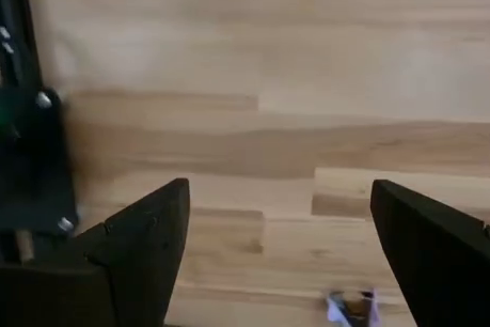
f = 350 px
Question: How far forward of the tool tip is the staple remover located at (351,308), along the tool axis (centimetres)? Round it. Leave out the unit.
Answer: 16

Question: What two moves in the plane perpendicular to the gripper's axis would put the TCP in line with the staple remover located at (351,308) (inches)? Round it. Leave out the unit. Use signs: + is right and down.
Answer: (+3, +8)

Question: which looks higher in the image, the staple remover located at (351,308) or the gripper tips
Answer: the gripper tips

